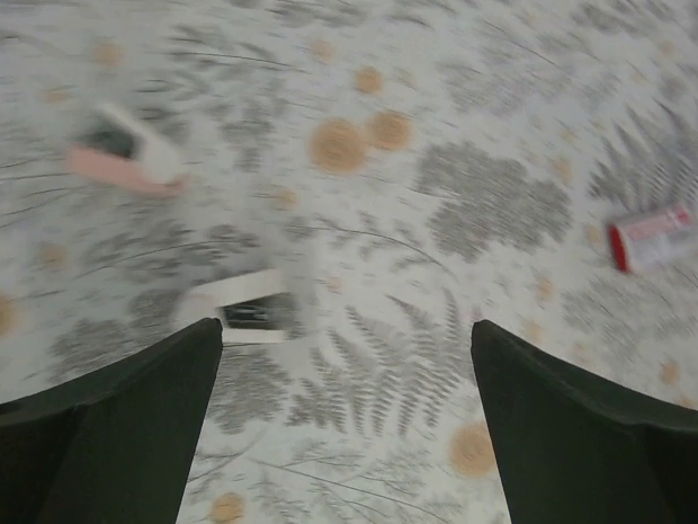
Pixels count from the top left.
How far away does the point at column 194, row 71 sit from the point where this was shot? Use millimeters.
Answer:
It's about 289 millimeters away.
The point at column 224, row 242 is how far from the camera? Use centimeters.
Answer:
Close to 28.7 centimeters.
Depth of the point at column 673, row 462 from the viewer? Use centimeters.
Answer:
Maybe 5.4 centimeters.
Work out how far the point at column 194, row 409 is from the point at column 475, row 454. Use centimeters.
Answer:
It's about 25.3 centimeters.
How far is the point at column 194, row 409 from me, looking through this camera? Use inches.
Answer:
Its depth is about 4.9 inches.
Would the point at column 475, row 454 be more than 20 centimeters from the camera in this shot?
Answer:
yep
